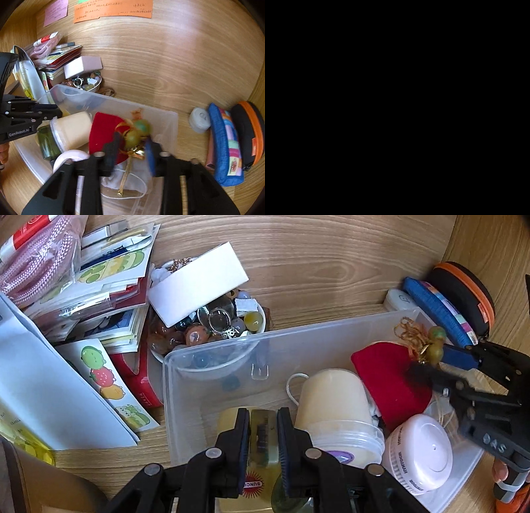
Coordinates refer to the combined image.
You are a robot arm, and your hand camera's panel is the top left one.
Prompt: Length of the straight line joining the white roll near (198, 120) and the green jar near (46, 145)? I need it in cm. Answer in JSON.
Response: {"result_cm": 31.3}

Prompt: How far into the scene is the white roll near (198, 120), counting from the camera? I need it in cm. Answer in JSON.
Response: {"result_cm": 20.5}

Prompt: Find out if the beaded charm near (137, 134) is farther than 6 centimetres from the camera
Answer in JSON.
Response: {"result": true}

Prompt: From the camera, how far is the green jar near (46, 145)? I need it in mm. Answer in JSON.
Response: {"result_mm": 115}

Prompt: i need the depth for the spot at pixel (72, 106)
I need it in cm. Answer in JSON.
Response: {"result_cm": 22.7}

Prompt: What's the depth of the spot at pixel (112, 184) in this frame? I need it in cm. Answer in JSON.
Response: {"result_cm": 10.9}

